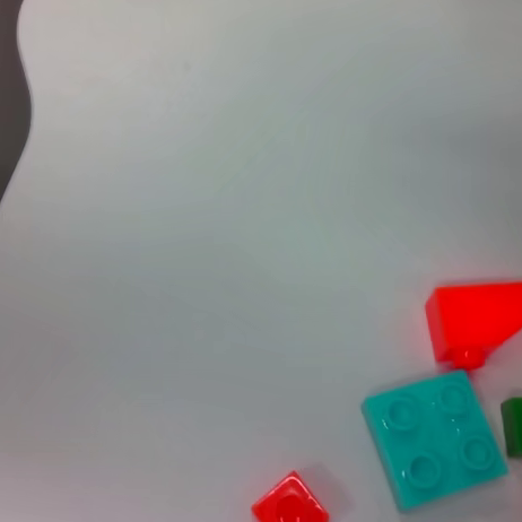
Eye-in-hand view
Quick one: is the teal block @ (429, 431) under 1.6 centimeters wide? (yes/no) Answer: no
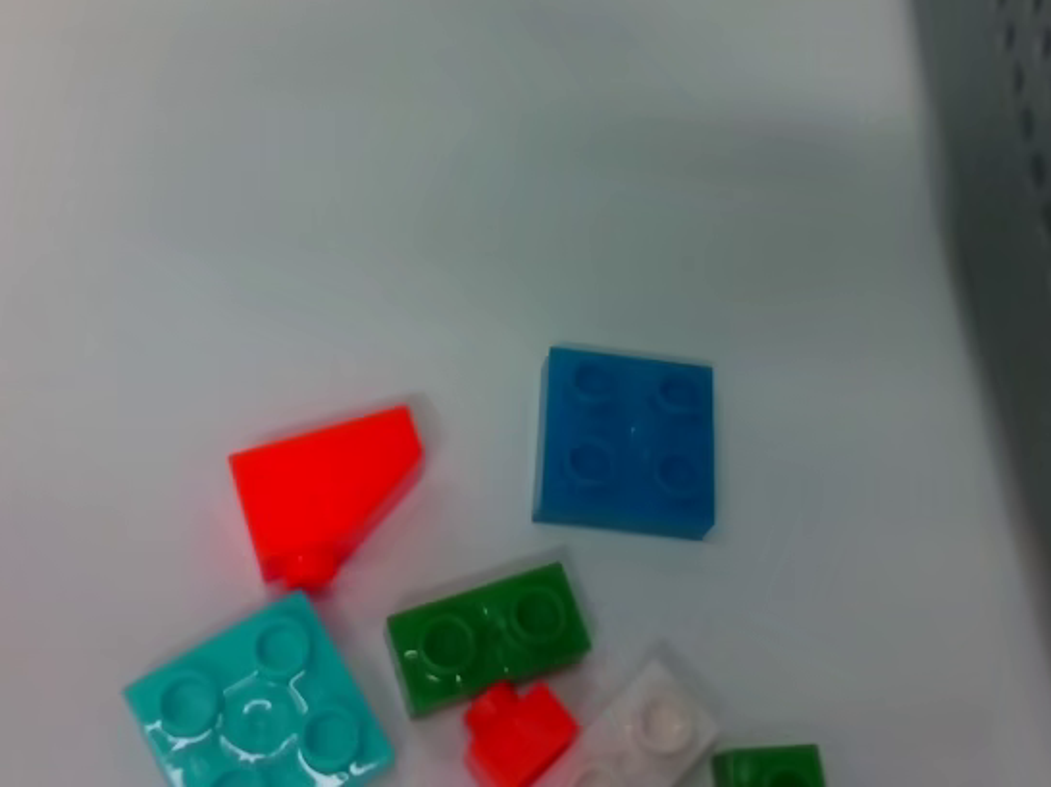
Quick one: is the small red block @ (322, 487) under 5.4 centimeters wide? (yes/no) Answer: yes
